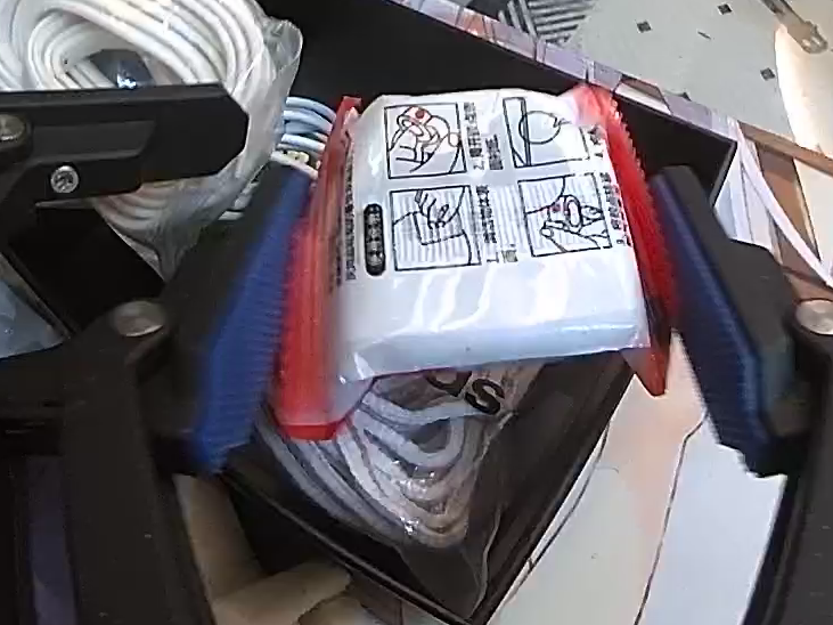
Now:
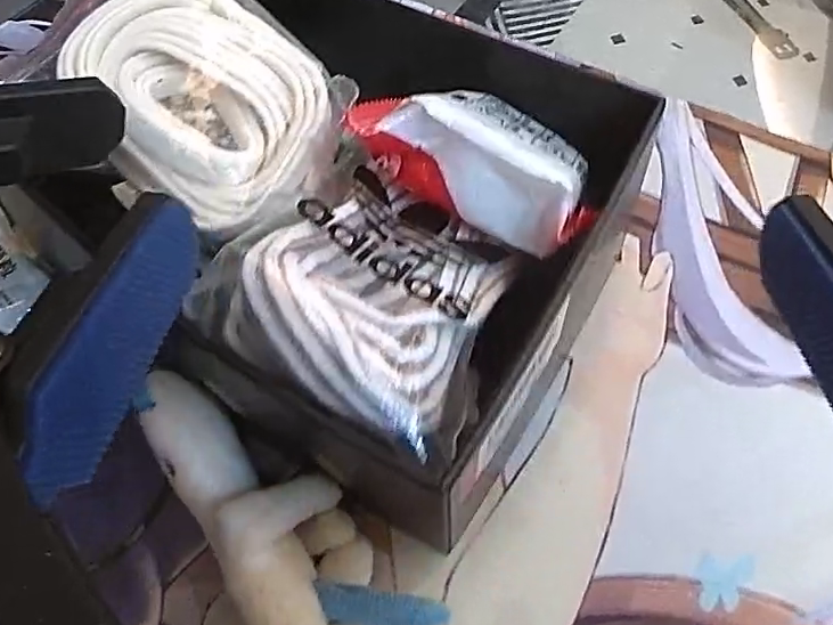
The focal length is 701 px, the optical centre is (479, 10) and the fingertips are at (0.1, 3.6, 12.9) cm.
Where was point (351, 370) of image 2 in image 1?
[361, 484]
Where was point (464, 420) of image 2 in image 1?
[497, 509]
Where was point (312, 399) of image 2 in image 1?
[319, 511]
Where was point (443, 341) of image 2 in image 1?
[470, 439]
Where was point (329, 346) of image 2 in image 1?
[337, 458]
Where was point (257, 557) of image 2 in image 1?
out of view
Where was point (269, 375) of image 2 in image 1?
[268, 481]
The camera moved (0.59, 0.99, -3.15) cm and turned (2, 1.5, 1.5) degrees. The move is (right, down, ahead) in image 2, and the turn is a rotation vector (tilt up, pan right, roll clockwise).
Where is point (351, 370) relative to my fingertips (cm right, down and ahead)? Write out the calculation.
Match in image 1: (361, 484)
Lens distortion: too large to triangulate
Estimated depth ≈ 12.0 cm
Right of the camera ≈ -2.5 cm
Down from the camera ≈ 6.9 cm
Offset = (right, down, depth) - fingertips = (-2.5, 6.9, 12.0) - (0.1, 3.6, 12.9) = (-2.6, 3.3, -0.9) cm
Between the fingers? no
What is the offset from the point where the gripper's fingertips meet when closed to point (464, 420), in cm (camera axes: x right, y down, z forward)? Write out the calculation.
Match in image 1: (497, 509)
Lens distortion: too large to triangulate
Estimated depth ≈ 12.6 cm
Right of the camera ≈ -0.3 cm
Down from the camera ≈ 8.4 cm
Offset = (right, down, depth) - fingertips = (-0.3, 8.4, 12.6) - (0.1, 3.6, 12.9) = (-0.4, 4.8, -0.3) cm
Between the fingers? no
